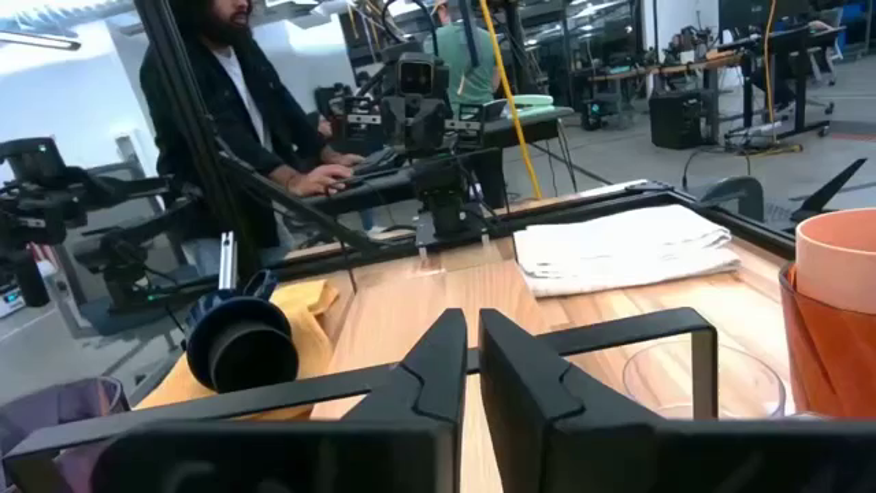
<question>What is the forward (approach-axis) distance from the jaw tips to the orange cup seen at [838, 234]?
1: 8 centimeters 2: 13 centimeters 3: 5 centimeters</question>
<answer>2</answer>
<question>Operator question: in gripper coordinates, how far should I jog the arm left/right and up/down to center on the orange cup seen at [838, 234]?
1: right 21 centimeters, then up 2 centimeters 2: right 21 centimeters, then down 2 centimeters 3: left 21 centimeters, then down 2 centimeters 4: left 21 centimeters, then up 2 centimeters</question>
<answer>2</answer>
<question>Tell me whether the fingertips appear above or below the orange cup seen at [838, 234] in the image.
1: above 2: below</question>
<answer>2</answer>
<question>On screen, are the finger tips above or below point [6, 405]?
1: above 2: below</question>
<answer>1</answer>
